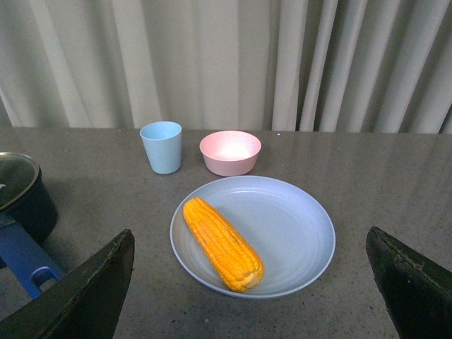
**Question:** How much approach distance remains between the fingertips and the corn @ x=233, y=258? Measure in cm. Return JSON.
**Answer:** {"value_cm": 15.4}

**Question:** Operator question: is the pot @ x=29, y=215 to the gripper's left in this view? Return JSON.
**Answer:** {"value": true}

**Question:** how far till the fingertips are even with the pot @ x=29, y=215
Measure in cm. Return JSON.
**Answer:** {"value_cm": 21.7}

